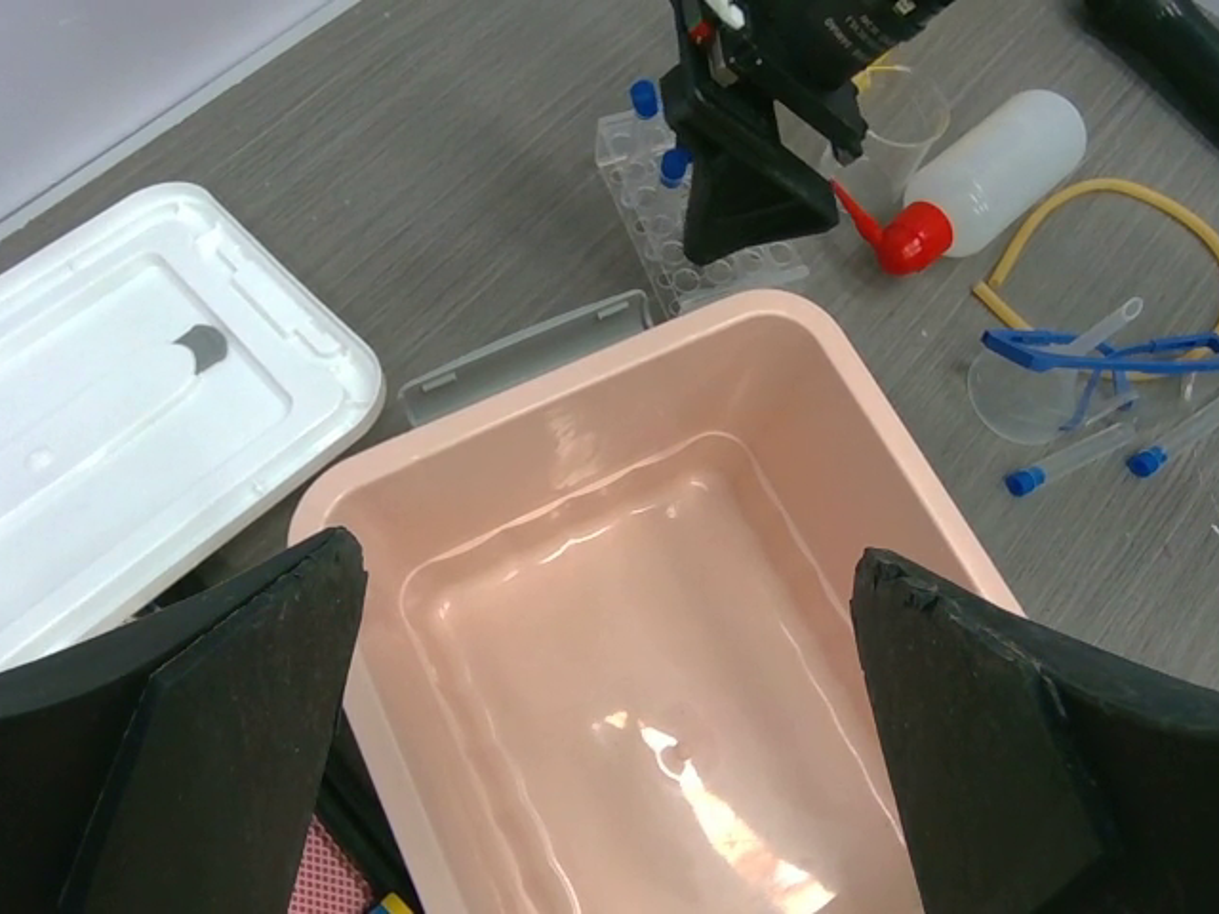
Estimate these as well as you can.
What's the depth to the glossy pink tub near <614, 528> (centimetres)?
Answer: Somewhere near 42.4 cm.
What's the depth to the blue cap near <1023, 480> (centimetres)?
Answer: Somewhere near 44.7 cm.
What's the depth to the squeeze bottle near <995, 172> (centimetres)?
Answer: Somewhere near 46.3 cm.
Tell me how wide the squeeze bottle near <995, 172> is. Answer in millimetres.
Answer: About 55 mm.
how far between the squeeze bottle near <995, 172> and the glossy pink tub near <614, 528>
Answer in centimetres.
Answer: Looks like 29.5 cm.
